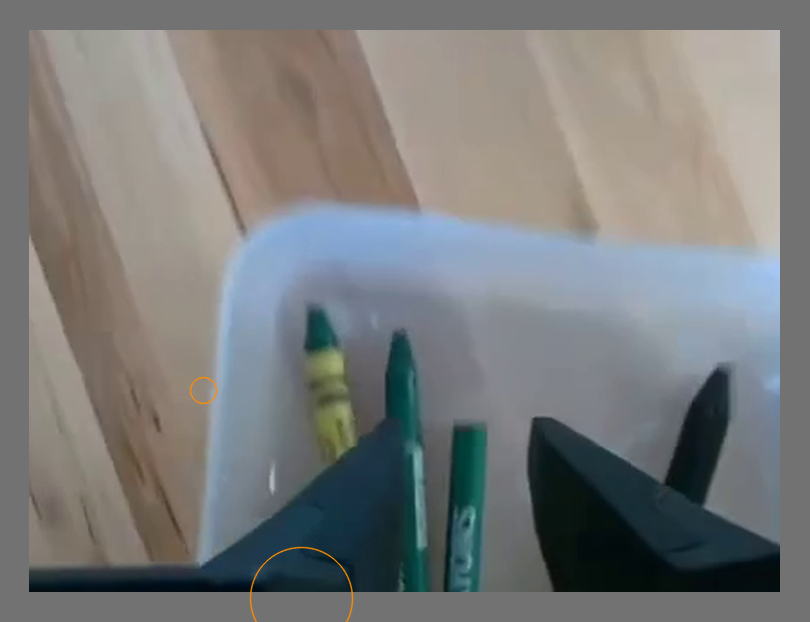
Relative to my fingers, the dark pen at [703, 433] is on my right.
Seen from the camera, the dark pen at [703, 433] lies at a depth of 148 millimetres.
